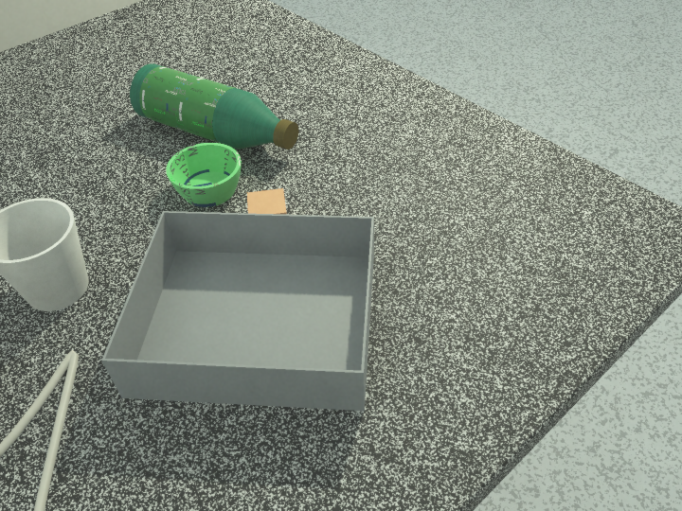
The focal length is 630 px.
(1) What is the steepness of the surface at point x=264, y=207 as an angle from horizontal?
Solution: 0 degrees.
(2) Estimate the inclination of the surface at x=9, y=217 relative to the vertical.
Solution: 9 degrees.
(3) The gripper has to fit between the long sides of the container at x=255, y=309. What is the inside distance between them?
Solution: 158 mm.
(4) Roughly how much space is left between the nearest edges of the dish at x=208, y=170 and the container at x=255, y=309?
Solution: 53 mm.
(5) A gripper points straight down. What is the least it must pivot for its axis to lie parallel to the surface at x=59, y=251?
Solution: 8 degrees.
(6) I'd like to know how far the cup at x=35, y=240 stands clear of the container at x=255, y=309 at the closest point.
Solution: 61 mm.
